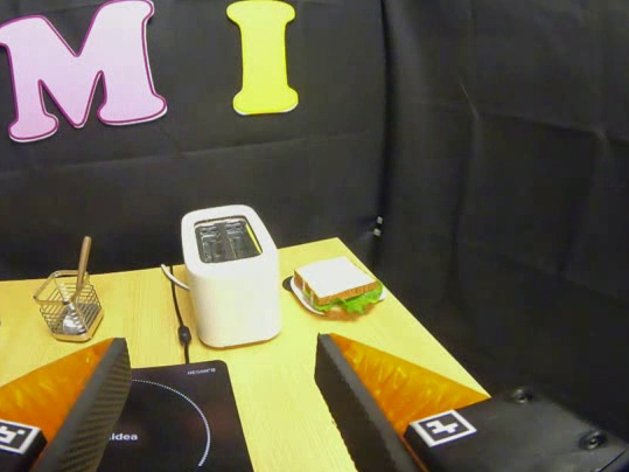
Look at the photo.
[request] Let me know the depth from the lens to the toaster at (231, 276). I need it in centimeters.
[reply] around 47.5 centimeters
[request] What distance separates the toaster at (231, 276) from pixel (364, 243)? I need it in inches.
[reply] around 30.9 inches
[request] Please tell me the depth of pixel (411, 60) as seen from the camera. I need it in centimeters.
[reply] around 89.1 centimeters
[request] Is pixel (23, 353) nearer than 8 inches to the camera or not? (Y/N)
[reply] N
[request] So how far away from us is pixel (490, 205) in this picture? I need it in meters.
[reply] around 0.877 meters
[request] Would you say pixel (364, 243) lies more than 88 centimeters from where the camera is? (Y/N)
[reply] Y
